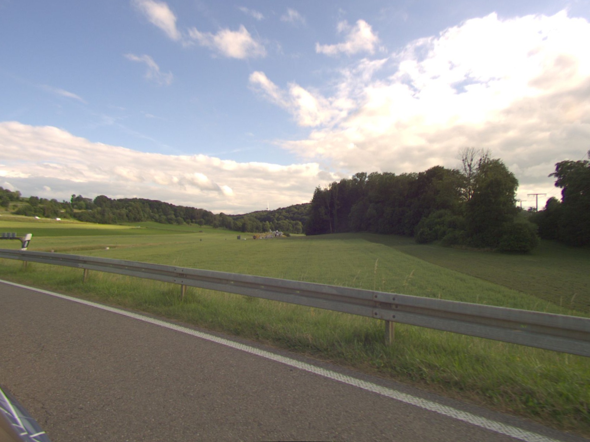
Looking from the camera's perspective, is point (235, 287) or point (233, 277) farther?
point (233, 277)

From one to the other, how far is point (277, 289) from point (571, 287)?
35.2 metres

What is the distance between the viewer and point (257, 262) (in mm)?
67944

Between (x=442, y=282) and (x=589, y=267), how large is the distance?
38154mm

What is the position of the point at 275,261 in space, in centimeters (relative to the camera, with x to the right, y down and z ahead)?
(-367, 756, 7101)

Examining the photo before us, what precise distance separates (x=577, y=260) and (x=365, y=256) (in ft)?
148

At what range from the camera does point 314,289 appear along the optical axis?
38313 millimetres

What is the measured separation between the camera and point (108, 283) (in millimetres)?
11556

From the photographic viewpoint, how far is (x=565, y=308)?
110 feet

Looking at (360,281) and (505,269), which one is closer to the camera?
(360,281)

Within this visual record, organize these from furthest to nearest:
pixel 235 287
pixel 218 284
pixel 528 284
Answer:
1. pixel 528 284
2. pixel 218 284
3. pixel 235 287

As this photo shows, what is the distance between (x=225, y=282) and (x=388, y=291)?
18.9 m

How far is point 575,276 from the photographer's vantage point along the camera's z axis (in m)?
51.7

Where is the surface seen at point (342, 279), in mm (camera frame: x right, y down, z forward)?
(5989, 7203, 46232)

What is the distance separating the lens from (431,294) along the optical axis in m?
36.0

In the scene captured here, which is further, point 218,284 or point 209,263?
point 209,263

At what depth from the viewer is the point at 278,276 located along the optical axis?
4975 cm

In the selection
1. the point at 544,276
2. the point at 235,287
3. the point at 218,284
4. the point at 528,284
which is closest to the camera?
the point at 235,287

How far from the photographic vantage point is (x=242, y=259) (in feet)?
248

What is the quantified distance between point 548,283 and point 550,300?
12.6 meters

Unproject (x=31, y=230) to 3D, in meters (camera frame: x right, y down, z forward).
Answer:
(-8.37, 0.30, 11.81)

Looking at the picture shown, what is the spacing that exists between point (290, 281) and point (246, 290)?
7183 mm

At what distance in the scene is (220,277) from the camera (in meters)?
48.6
